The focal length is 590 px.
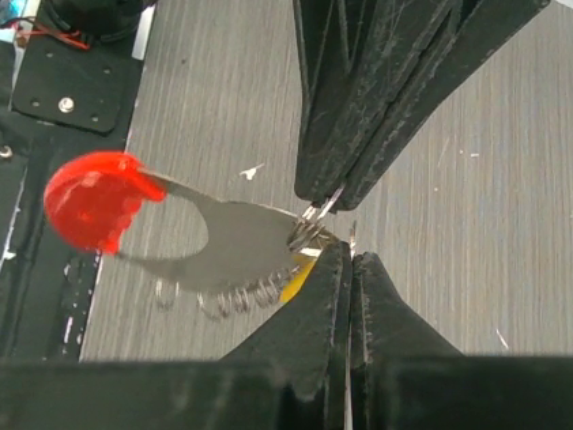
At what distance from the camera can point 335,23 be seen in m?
0.158

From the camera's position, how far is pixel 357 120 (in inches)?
5.56

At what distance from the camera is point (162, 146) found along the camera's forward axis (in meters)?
0.475

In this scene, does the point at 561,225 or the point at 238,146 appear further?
the point at 561,225

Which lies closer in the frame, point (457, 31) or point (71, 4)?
point (457, 31)

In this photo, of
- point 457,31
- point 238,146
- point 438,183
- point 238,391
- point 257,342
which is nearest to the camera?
point 238,391

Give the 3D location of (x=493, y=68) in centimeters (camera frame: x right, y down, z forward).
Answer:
(23.1, -16.4, 62.9)

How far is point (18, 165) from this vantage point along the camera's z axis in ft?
1.418

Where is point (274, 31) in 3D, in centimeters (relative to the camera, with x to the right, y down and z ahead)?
(-1.0, -16.6, 53.2)

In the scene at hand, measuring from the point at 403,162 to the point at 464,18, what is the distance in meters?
0.441

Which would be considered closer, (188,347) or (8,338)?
(8,338)

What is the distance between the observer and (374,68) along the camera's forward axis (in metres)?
0.131

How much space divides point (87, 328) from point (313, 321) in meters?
0.369

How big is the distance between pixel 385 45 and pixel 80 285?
0.359 m

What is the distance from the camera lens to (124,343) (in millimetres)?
438

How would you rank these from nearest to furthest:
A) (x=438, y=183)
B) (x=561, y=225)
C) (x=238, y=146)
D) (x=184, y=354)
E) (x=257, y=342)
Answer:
(x=257, y=342)
(x=184, y=354)
(x=238, y=146)
(x=438, y=183)
(x=561, y=225)

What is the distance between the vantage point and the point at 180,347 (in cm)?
45.1

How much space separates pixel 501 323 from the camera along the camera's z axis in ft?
1.853

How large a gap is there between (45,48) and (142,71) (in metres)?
0.069

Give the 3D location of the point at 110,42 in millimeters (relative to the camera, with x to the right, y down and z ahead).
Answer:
(-132, -132, 464)

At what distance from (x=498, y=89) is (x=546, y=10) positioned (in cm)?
15.4

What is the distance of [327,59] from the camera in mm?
158

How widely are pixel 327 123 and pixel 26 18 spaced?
1.227ft
